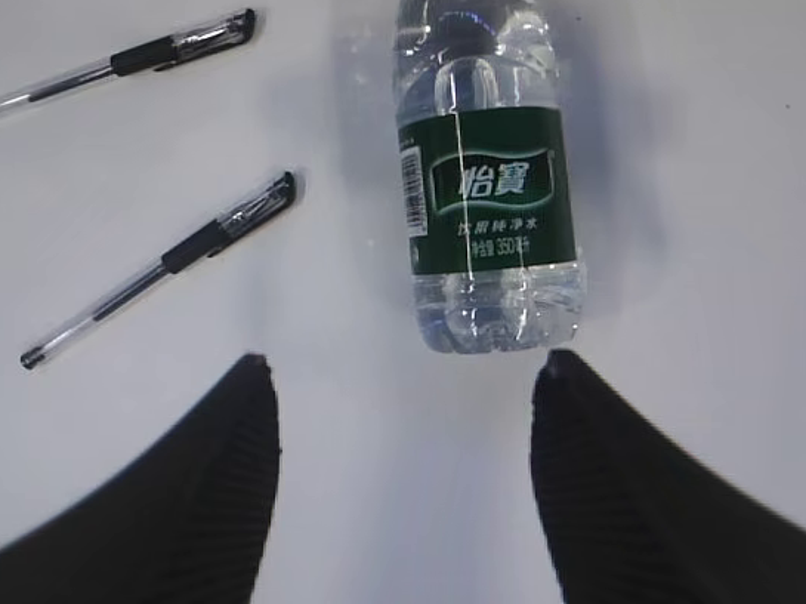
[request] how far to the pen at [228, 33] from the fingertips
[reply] 23.1 cm
